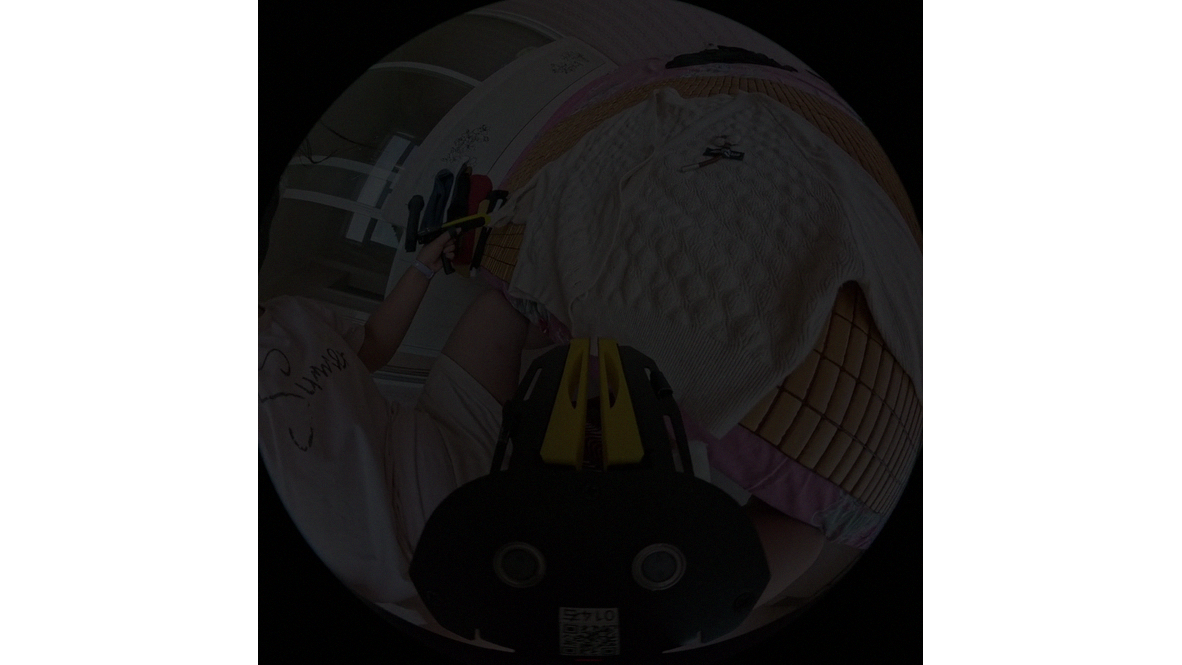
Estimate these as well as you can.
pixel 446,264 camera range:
14.2 inches
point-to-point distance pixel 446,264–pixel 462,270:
12.8 inches
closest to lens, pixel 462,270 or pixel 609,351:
pixel 609,351
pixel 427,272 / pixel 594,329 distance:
16.0 inches
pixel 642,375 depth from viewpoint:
3.5 inches
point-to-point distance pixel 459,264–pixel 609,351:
29.5 inches
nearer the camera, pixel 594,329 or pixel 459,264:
pixel 594,329
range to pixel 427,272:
13.0 inches
